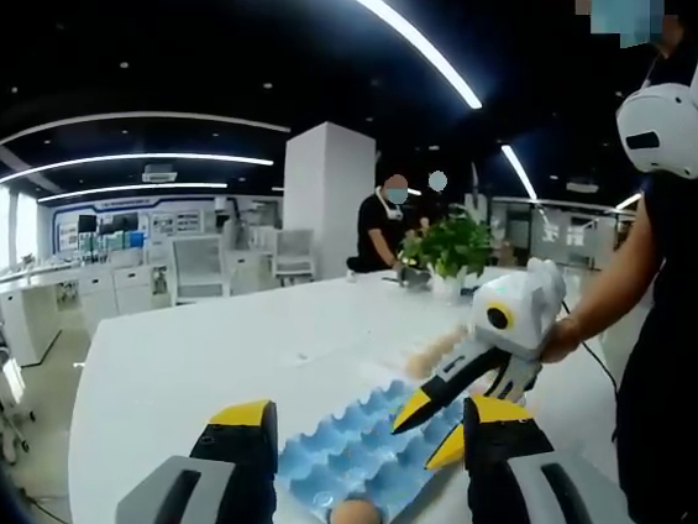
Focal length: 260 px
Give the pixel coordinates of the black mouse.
This image doesn't seem to have a black mouse in it.
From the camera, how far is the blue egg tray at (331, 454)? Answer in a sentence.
It's about 0.21m away.
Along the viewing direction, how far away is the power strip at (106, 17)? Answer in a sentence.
No power strip in view, so I can't say.
